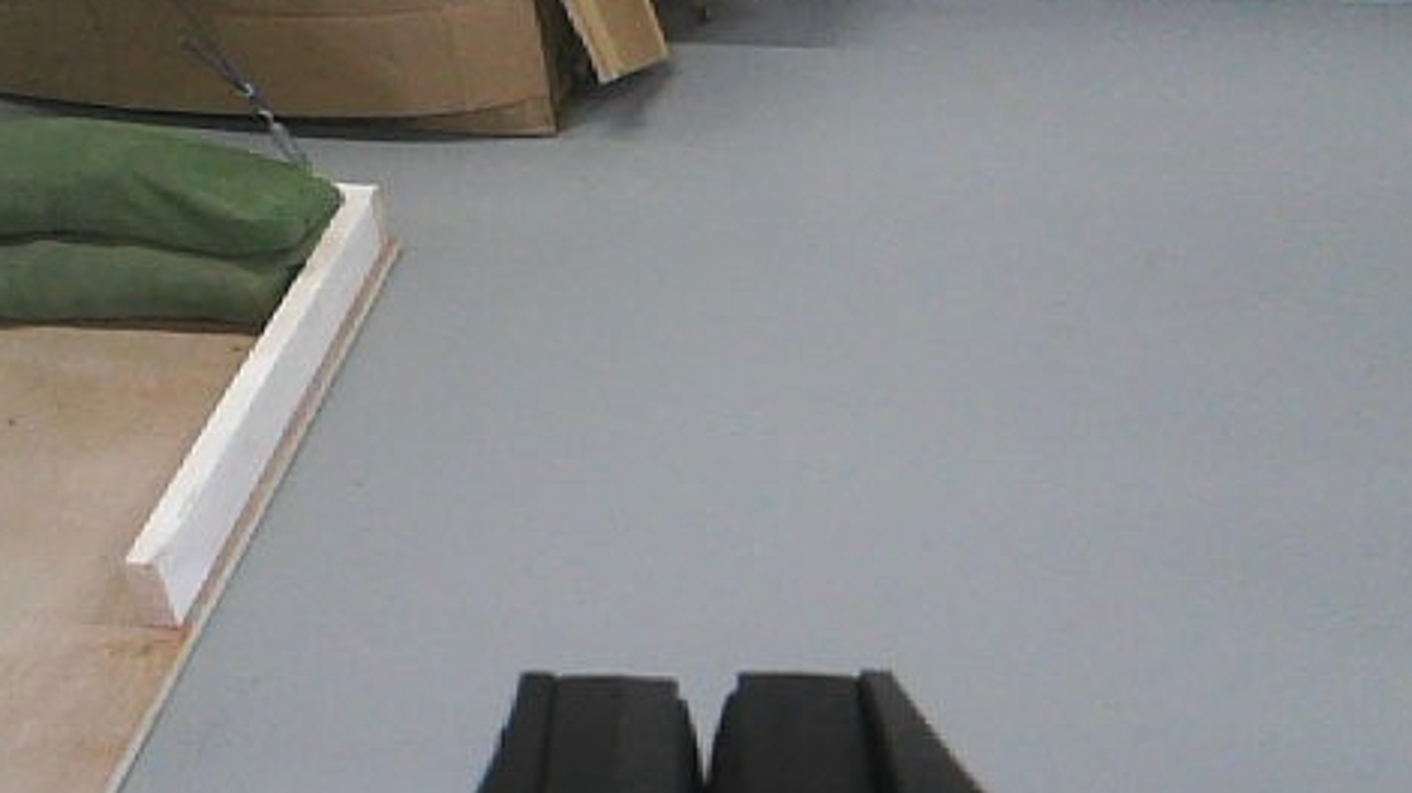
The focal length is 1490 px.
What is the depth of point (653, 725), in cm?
12.7
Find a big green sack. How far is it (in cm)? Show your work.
Location: (16, 178)
Edge pixels: (105, 240), (113, 120)
Size in the image = √((113 - 105)² + (240 - 120)²) = 120 px
Actual size ≈ 14.0 cm
Distance = focal length × actual size / size in the image = 1490 × 14.0 / 120 = 173.8 cm
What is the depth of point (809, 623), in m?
1.343
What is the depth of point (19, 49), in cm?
210.0
